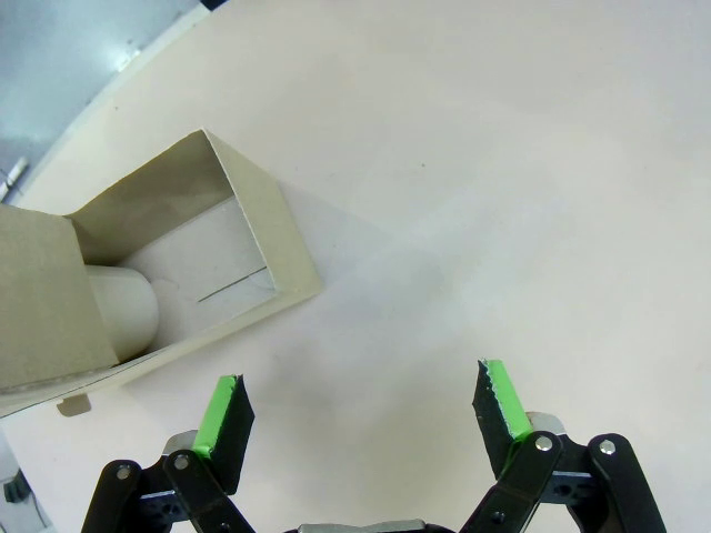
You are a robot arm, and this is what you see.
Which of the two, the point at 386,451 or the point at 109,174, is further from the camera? point at 109,174
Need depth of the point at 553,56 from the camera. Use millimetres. 237
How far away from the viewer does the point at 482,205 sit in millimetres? 237
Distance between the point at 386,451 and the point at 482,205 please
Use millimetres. 163
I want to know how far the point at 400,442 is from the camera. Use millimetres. 233
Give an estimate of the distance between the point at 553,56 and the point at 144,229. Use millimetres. 307
